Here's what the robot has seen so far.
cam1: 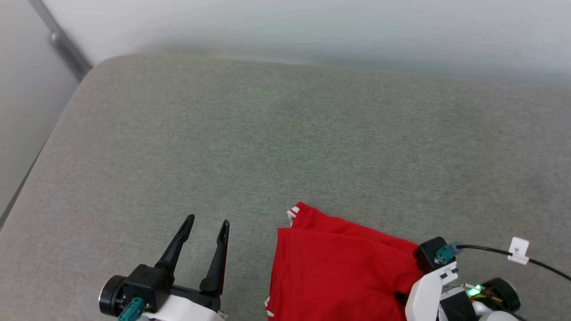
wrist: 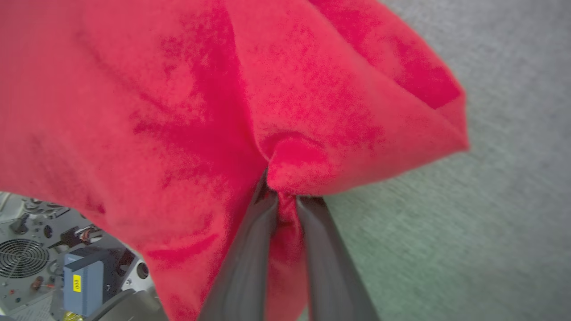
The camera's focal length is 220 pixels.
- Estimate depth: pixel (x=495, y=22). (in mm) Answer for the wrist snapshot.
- It's about 74 millimetres away.
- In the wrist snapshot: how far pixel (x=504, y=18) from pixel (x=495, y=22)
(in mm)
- My estimate is 3 millimetres.
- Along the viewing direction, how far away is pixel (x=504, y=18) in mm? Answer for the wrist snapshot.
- I'd estimate 74 millimetres.
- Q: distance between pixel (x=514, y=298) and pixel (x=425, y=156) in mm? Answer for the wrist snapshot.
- Roughly 68 millimetres.
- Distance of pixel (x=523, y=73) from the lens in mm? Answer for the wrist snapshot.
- It's about 73 millimetres away.
